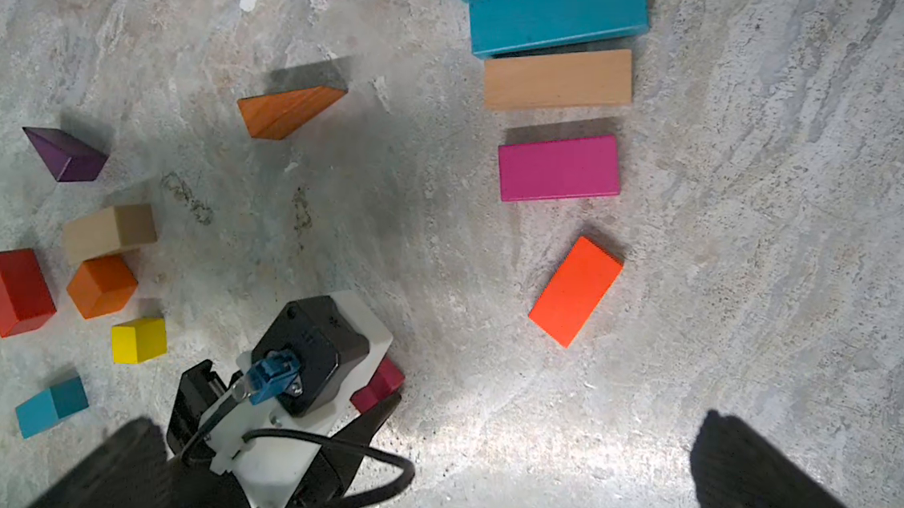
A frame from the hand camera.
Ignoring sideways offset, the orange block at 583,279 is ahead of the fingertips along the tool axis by 16.4 cm.
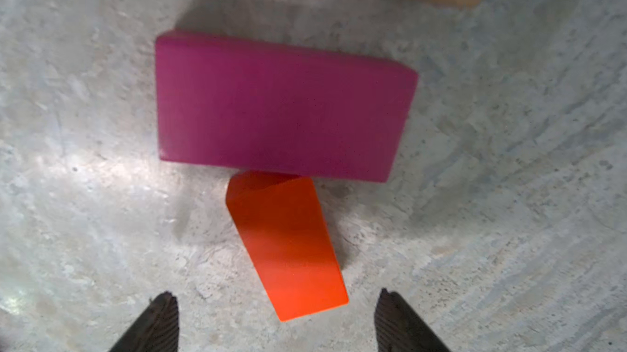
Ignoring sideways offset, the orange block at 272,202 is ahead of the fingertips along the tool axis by 1.1 cm.
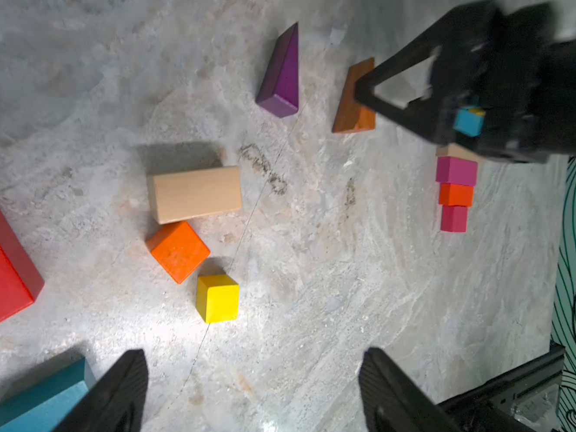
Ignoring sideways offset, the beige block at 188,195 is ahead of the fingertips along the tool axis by 10.7 cm.
